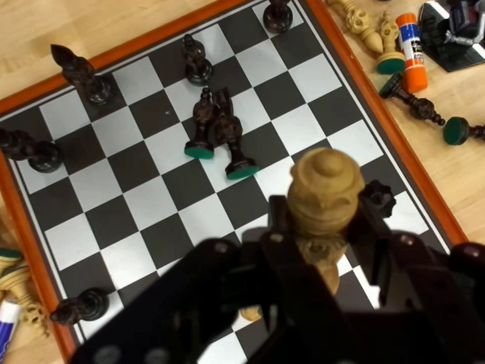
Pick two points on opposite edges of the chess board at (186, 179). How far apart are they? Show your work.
Actual span ≈ 37.6 cm
Opposite edges: (19, 241), (384, 107)
Apparent span = √((384 − 19)² + (241 − 107)²) = 389 px
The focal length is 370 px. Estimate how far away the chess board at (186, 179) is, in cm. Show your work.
Distance = focal length × actual span / apparent span = 370 × 37.6 / 389 = 35.8 cm
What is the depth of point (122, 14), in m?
0.404
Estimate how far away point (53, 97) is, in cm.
36.9
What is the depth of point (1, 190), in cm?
35.9
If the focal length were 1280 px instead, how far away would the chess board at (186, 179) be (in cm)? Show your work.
Distance = focal length × actual span / apparent span = 1280 × 37.6 / 389 = 123.7 cm
